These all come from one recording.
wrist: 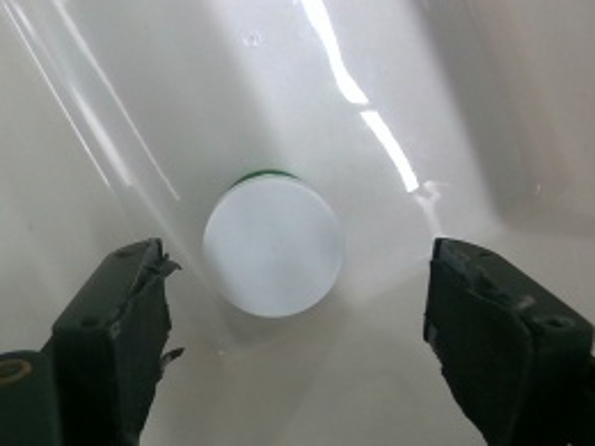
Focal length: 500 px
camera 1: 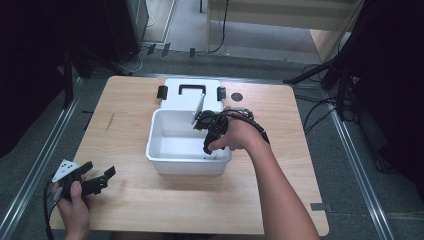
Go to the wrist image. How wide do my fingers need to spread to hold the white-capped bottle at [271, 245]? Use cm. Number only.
3.9
